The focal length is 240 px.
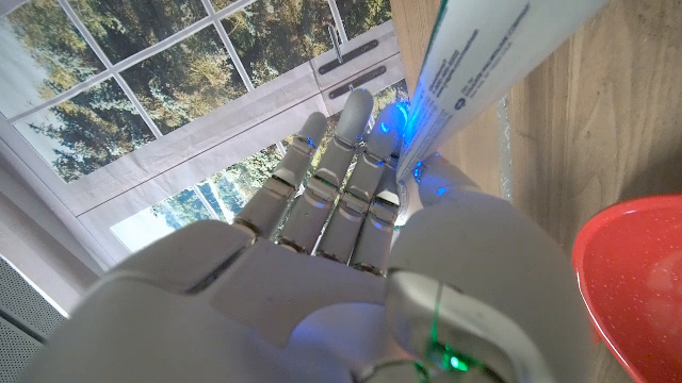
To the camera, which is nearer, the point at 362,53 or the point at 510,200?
the point at 510,200

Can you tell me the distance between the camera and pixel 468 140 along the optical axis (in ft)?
1.19

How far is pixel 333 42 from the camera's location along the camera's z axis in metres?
0.45

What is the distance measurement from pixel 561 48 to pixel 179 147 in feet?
1.90

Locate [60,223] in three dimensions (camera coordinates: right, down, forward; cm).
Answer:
(-58.1, 4.6, 48.8)

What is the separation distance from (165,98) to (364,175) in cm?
49.4

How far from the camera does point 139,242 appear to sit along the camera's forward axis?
52.7 centimetres

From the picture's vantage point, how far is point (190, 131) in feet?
1.54

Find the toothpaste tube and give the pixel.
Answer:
(468, 69)

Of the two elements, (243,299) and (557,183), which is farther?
(557,183)

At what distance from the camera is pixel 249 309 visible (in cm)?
6.0

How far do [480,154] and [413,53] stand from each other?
20.9 centimetres

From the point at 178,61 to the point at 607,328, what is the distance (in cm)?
64.2

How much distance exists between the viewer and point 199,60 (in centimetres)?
43.0

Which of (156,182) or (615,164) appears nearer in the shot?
(615,164)

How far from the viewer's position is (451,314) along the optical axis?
0.05 metres

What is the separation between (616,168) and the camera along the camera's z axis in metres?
0.19

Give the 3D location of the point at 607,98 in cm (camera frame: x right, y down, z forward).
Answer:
(19.4, -6.9, 17.6)
